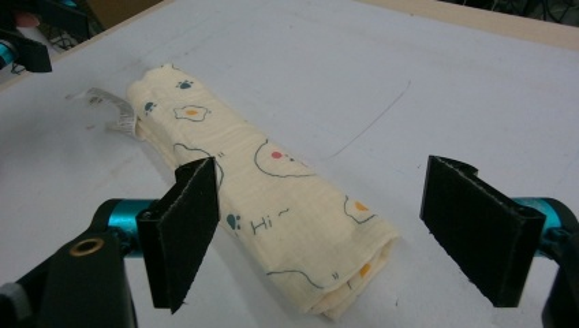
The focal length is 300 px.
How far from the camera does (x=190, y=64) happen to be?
0.38 metres

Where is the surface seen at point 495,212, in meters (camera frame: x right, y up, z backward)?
(0.050, -0.012, -0.072)

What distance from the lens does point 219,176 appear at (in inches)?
8.16

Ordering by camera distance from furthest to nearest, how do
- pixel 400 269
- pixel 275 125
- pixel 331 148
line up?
pixel 275 125 > pixel 331 148 > pixel 400 269

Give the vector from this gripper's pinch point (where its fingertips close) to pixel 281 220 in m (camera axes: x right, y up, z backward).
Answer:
(-0.013, -0.029, -0.072)

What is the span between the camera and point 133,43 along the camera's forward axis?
451 mm

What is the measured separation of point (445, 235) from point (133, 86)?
0.997 feet

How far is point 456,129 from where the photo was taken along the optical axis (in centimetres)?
23.4

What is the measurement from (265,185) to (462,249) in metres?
0.14

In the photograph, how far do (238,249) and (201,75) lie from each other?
0.761 ft

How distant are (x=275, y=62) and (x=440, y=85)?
0.579 ft

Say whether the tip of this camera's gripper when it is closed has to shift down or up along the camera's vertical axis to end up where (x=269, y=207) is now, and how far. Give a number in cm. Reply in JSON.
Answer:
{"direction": "down", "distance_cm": 2.1}

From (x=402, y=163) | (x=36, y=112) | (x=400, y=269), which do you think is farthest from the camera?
(x=36, y=112)

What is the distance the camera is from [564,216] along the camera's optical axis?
0.07 meters

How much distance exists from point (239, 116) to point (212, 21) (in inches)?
10.38

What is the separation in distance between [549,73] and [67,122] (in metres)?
0.49

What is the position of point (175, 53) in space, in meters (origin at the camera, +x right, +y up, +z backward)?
(-0.154, 0.148, -0.401)

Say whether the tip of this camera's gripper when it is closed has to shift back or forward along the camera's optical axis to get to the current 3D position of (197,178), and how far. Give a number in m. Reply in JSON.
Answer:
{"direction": "back", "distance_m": 0.026}

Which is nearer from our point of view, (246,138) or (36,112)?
(246,138)

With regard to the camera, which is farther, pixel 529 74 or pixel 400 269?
pixel 529 74

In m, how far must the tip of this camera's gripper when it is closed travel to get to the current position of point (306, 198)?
0.08

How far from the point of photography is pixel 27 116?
37.1 cm

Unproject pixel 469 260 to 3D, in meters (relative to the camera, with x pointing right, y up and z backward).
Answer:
(0.050, -0.027, -0.082)

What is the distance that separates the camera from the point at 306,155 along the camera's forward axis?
0.25 meters

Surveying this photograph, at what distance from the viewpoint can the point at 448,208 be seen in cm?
9.0

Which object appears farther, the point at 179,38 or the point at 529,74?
the point at 179,38

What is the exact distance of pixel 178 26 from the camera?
45.8 centimetres
